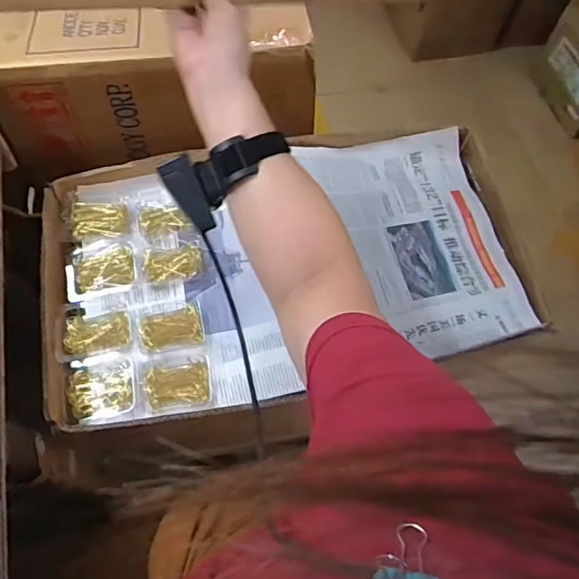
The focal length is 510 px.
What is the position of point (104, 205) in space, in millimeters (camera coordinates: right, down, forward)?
(-246, -112, 684)

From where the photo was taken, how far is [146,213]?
27.11 inches

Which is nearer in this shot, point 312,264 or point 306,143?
point 312,264

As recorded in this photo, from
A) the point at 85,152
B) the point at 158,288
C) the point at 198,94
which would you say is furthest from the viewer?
the point at 85,152

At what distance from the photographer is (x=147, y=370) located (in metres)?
0.599

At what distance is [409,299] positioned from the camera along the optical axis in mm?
655

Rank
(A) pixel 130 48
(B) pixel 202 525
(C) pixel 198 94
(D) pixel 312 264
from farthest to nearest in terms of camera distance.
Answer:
1. (A) pixel 130 48
2. (B) pixel 202 525
3. (C) pixel 198 94
4. (D) pixel 312 264

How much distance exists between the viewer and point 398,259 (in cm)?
68.8

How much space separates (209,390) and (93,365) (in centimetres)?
14.1

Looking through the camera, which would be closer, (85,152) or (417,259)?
(417,259)

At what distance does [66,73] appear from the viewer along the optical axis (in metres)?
0.725

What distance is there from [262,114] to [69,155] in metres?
0.518

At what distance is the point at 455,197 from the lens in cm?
73.5

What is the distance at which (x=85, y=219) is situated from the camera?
26.91 inches

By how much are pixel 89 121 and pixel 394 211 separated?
1.591 feet

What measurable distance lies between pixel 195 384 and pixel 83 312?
0.177 metres

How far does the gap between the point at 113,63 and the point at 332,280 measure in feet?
1.679

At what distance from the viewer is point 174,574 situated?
57.4 cm

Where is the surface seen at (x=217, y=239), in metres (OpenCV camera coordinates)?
(-0.095, -0.065, 0.672)

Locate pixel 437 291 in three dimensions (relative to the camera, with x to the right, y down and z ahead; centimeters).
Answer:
(19.4, 0.2, 67.4)

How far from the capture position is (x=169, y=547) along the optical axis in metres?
0.589

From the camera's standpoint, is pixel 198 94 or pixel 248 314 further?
pixel 248 314

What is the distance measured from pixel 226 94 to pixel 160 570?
514 mm
